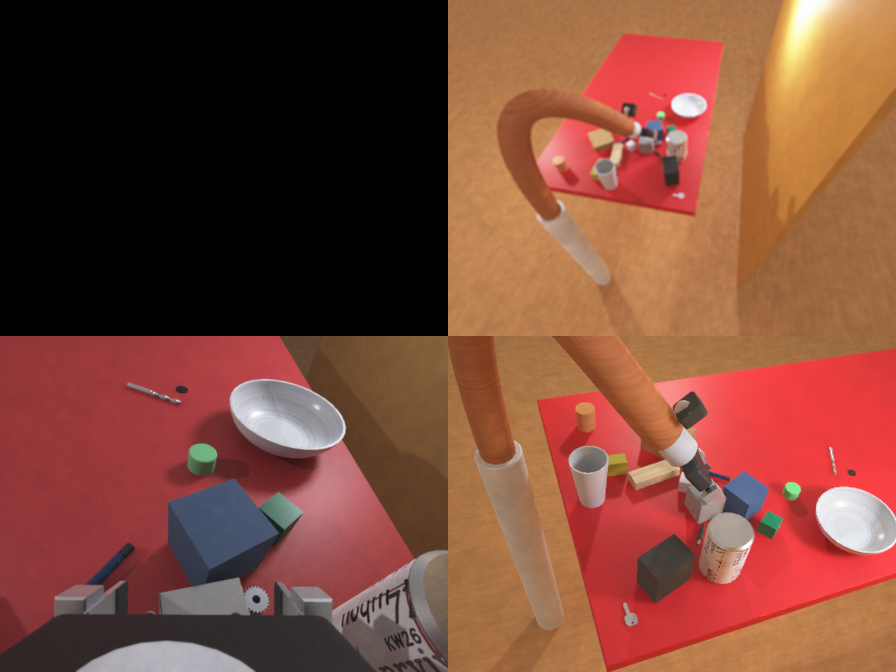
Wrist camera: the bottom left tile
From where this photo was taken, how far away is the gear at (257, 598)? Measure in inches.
8.2
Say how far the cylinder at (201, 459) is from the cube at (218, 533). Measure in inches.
4.8
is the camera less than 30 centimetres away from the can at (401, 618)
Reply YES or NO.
YES
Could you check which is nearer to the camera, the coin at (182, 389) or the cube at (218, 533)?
cube
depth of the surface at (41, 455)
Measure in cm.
28.0
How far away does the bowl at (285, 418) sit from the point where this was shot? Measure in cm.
39.5
